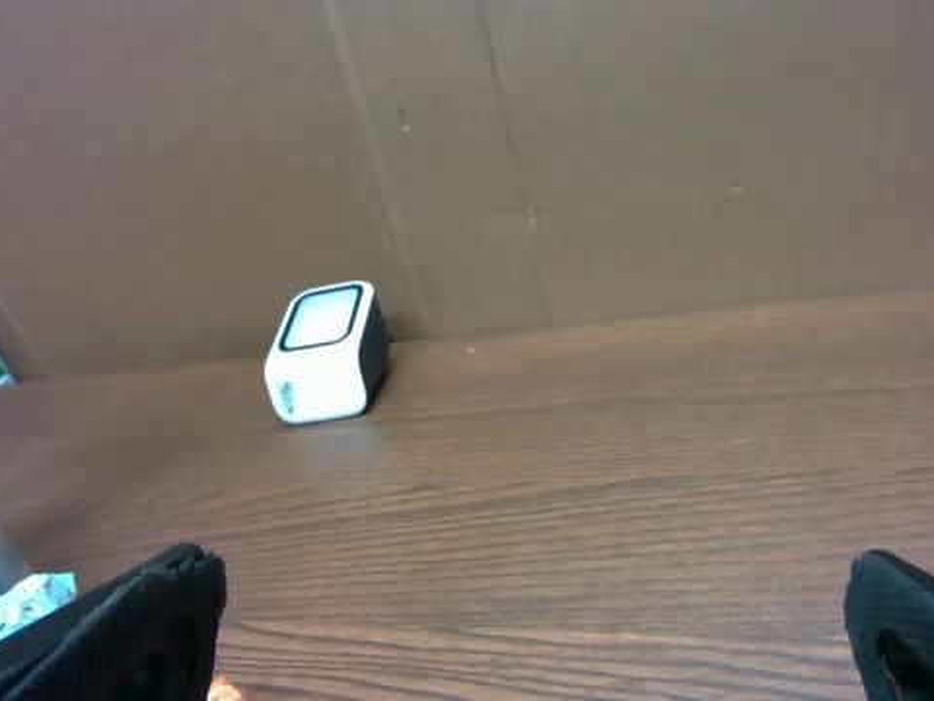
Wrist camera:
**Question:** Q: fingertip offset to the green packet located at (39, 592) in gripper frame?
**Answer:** 30.4 cm left, 21.7 cm down, 20.5 cm forward

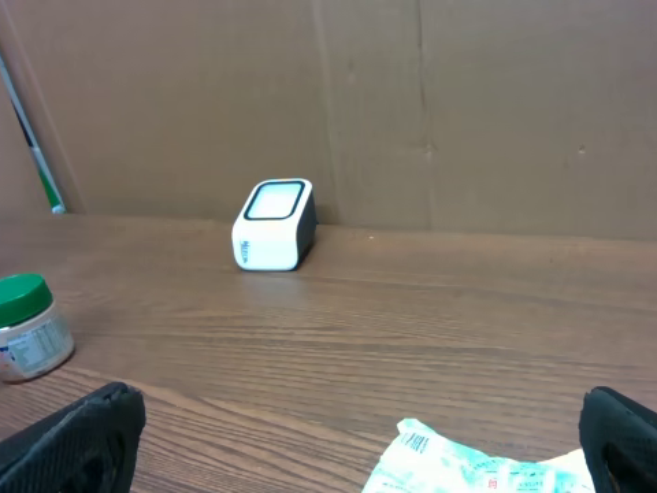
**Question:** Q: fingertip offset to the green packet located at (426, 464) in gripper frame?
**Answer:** 3.4 cm right, 16.3 cm down, 11.8 cm forward

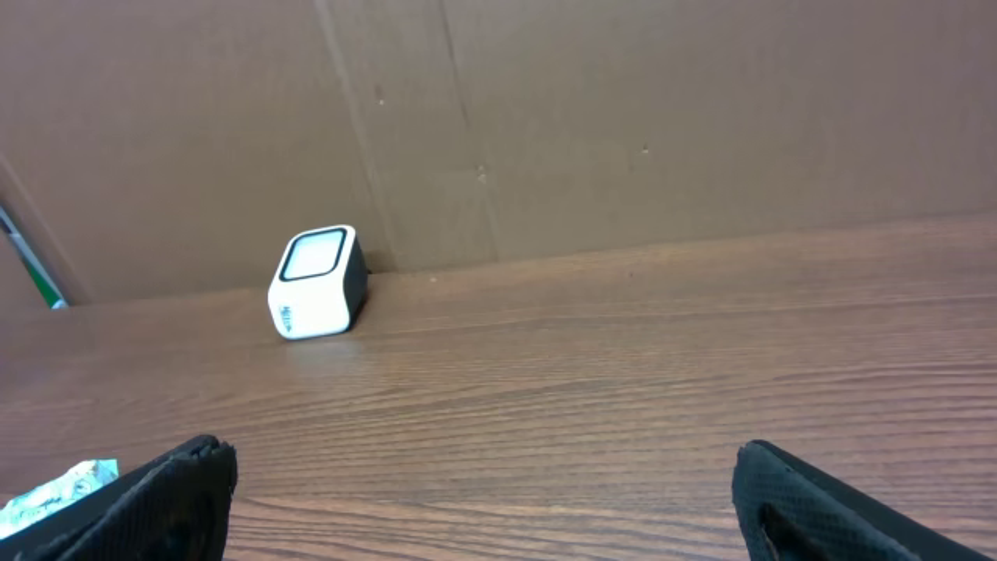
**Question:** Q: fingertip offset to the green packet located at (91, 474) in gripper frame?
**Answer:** 30.2 cm left, 21.7 cm down, 20.5 cm forward

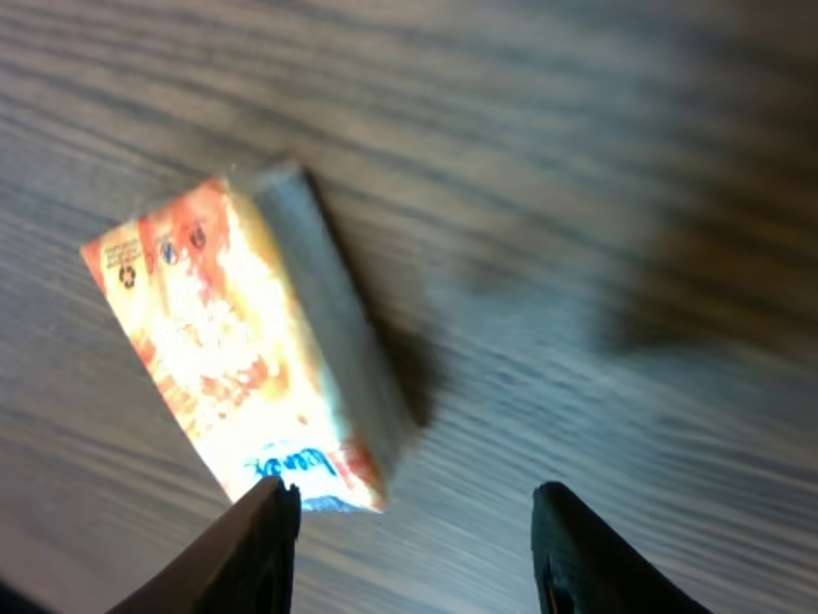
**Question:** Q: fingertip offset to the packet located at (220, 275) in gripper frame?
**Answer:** 3.9 cm left, 3.3 cm up, 2.5 cm forward

